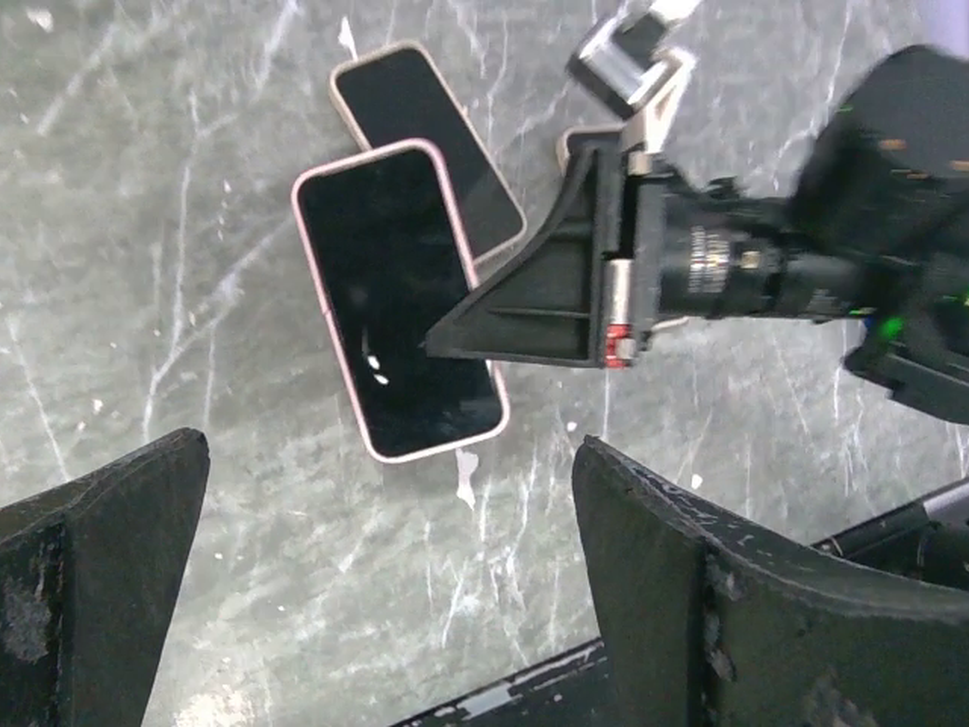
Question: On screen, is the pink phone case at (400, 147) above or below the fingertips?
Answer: The pink phone case at (400, 147) appears above the fingertips in the picture.

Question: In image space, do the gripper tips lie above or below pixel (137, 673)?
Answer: In the frame, the gripper tips are above pixel (137, 673).

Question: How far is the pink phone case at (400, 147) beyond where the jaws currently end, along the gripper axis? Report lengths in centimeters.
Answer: 21.2 cm in the pointing direction.

